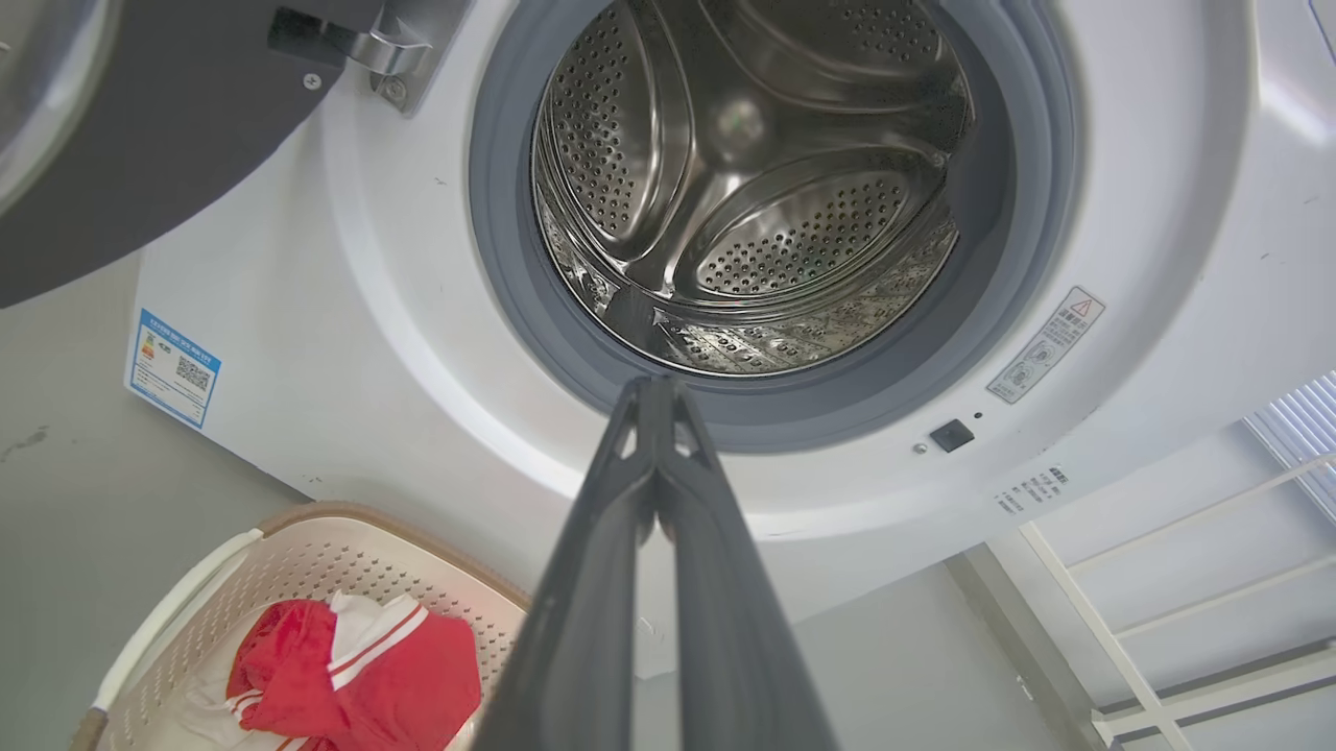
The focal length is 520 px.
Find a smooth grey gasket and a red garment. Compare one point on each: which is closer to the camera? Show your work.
Smooth grey gasket: pixel (800, 410), depth ≈ 39.2 cm
Red garment: pixel (355, 671), depth ≈ 33.4 cm
Compare the depths: 33.4 < 39.2
Closer: red garment
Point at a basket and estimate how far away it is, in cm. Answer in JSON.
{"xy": [327, 549], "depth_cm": 40.1}
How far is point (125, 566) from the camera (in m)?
0.386
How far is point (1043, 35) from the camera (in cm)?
23.0
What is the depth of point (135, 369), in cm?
41.5
